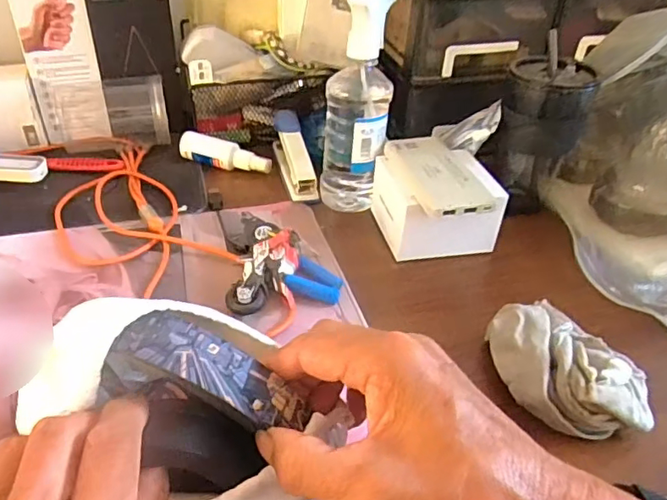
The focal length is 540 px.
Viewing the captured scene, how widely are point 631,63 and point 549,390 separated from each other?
35.4 centimetres

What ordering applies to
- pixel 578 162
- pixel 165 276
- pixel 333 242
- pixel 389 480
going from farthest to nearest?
1. pixel 578 162
2. pixel 333 242
3. pixel 165 276
4. pixel 389 480

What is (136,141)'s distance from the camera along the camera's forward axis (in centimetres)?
71.5

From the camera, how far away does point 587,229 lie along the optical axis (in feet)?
1.949

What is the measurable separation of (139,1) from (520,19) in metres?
0.462

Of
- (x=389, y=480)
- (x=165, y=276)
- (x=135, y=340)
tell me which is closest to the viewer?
(x=389, y=480)

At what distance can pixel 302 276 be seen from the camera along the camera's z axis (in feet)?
1.651

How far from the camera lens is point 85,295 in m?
0.485

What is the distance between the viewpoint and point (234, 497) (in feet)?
0.786

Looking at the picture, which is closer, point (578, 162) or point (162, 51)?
point (578, 162)

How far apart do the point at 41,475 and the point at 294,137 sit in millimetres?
545

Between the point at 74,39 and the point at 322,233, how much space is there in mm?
412

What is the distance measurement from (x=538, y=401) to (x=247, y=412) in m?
0.245

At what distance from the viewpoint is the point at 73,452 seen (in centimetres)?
20.2

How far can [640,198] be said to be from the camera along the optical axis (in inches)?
23.13

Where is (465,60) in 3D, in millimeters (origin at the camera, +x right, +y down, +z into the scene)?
(157, -226, 692)

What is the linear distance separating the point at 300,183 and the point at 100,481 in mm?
475

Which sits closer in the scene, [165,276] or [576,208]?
[165,276]

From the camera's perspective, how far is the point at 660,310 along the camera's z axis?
0.500 m

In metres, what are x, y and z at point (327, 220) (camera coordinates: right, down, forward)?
(-0.008, -0.032, 0.612)

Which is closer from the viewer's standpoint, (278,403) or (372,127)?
(278,403)

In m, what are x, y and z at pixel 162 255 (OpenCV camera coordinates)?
(-0.173, 0.006, 0.536)

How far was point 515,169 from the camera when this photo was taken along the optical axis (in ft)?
2.128
